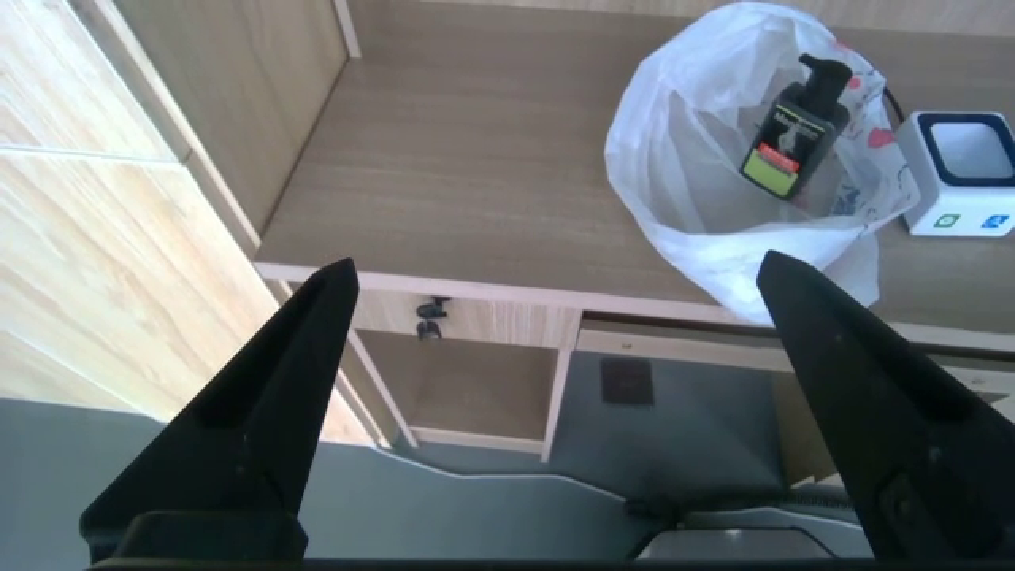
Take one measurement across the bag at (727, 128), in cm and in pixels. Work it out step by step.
Real span ≈ 27.9 cm
Opposite edges: (642, 60), (878, 250)
Apparent span = sqrt((878 - 642)^2 + (250 - 60)^2) = 303 px
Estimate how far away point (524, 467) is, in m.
1.067
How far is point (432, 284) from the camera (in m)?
0.465
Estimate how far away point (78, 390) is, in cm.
103.3
